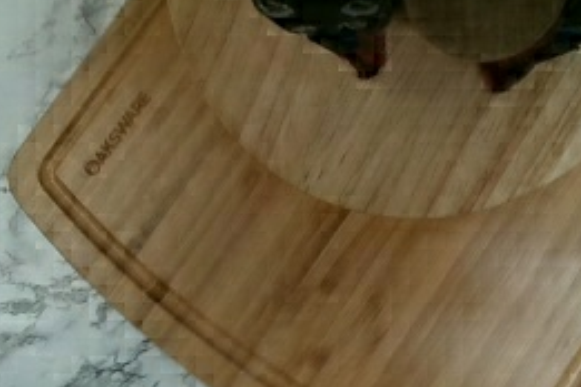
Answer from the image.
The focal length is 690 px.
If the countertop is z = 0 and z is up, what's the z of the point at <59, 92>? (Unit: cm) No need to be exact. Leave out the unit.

0

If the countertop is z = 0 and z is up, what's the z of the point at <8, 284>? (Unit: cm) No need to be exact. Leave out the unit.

0

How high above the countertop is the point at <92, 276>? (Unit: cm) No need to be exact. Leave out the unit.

2

